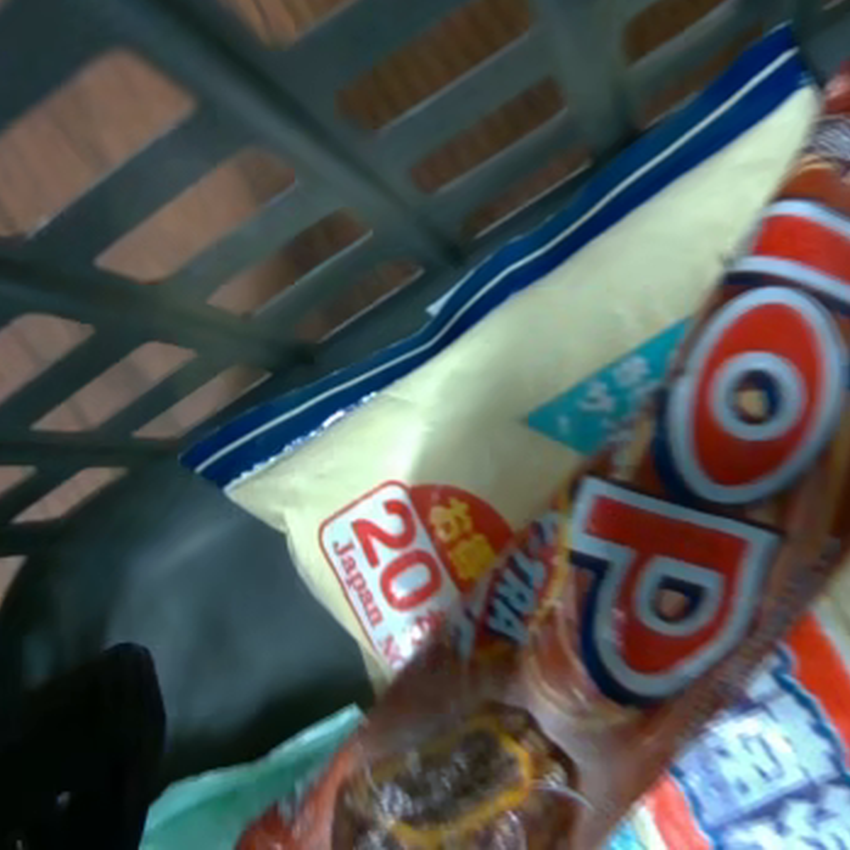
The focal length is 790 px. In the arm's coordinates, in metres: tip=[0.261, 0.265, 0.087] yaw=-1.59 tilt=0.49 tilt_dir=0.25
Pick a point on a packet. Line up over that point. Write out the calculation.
Packet: pixel (617, 627)
Where the gripper would land: (550, 640)
Error right in the picture ≈ 0.010 m
Error up in the picture ≈ 0.002 m
Picture right, in the arm's axes = (cos(yaw), sin(yaw)) = (cos(-1.59), sin(-1.59)) = (-0.019, -1.000)
Picture up, in the arm's axes = (-sin(yaw), cos(yaw)) = (1.000, -0.019)
Move = error right × picture right + error up × picture up = 0.010 × (-0.019, -1.000) + 0.002 × (1.000, -0.019) = (0.002, -0.010) m
Goal = tip + move = (0.261, 0.265) + (0.002, -0.010) = (0.263, 0.255) m
Length of the move = √(0.002² + (-0.010)²) = 0.010 m
Lined up to begin with (within 0.02 m)? 0.010 < 0.02, so yes
